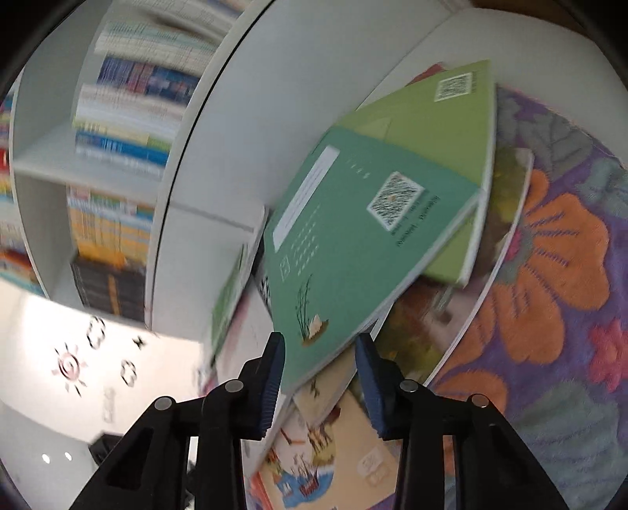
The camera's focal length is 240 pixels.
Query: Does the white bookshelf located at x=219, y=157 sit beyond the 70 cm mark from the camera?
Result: No.
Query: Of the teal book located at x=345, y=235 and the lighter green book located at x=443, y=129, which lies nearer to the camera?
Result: The lighter green book.
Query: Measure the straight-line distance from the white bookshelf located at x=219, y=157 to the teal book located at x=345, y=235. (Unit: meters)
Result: Roughly 0.248 m.
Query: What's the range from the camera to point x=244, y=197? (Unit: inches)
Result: Roughly 13.9 in.
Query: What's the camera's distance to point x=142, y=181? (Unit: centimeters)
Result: Roughly 28.7 cm.
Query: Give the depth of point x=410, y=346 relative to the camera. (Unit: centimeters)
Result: Roughly 11.4 cm.
